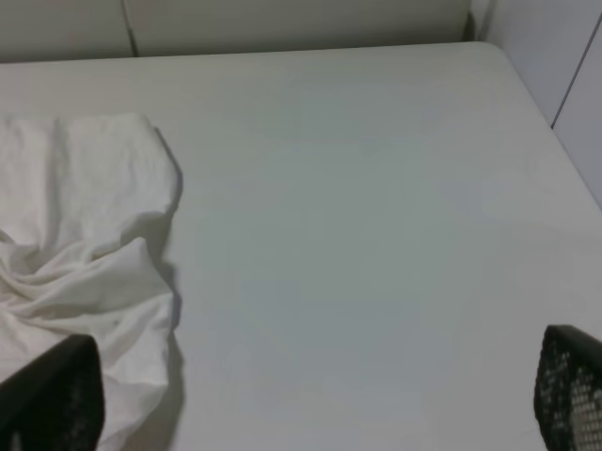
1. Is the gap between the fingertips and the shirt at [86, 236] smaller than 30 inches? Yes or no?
yes
